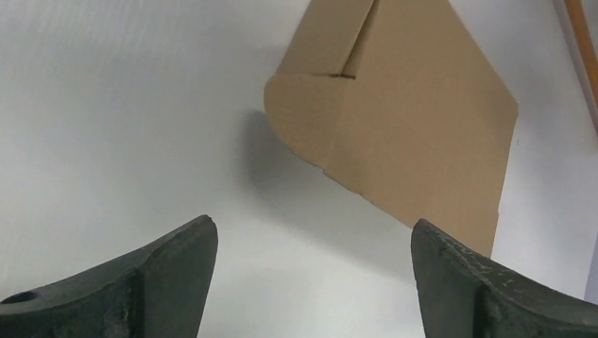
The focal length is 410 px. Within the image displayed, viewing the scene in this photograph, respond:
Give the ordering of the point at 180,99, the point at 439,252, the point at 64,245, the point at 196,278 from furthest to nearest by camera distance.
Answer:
the point at 180,99
the point at 64,245
the point at 196,278
the point at 439,252

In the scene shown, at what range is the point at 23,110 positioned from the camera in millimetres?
165

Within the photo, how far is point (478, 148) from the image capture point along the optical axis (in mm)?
269

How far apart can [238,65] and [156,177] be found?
71 millimetres

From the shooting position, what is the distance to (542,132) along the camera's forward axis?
1.541ft

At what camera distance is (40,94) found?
0.549ft

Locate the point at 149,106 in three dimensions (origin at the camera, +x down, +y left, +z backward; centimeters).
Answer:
(-2.9, 6.8, -19.3)

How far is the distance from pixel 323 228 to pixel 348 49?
4.77 inches

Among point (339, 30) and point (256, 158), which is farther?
point (256, 158)

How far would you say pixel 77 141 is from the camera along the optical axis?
177mm

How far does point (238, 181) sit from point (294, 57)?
75mm

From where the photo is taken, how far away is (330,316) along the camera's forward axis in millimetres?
282

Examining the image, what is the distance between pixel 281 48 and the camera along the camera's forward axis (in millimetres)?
233

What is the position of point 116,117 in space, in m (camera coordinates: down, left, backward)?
(-0.023, 0.080, -0.185)

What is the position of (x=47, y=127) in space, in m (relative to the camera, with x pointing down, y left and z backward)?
(-0.016, 0.100, -0.170)

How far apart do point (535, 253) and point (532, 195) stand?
0.273ft

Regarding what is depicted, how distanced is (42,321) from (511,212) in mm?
471

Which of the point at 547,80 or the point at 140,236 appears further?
the point at 547,80

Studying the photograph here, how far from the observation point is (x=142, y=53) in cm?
18.9

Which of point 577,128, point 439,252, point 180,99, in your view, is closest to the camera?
point 439,252

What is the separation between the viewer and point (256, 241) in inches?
9.35

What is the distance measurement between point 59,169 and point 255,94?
10.0 cm

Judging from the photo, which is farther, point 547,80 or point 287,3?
point 547,80
